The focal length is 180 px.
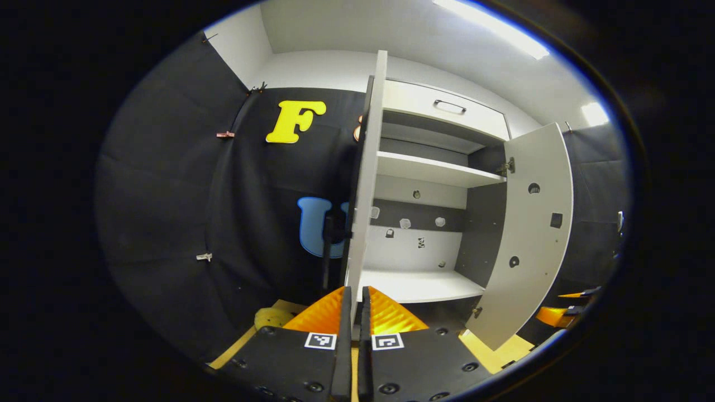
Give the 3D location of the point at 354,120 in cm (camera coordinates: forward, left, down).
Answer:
(79.2, 0.4, -46.6)

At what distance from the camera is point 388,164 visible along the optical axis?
52.3cm

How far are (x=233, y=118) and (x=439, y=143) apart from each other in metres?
1.094

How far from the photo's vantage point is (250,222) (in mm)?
759

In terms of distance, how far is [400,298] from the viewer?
1.528 ft

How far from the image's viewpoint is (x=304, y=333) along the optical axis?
6.2 cm

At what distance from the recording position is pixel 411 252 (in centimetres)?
71.4

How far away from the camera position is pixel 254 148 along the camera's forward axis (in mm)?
778

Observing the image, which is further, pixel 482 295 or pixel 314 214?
pixel 314 214

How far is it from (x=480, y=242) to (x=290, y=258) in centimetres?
83.1

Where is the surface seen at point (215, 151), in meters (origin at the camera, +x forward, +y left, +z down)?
(0.694, 0.739, -0.314)

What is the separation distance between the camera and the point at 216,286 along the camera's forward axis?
0.699 metres

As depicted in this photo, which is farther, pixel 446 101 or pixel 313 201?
pixel 313 201

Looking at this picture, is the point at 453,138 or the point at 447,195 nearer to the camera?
the point at 453,138

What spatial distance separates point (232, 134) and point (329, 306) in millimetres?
1047

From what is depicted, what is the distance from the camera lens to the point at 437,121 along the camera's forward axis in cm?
44.5

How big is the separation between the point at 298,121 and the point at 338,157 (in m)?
0.313
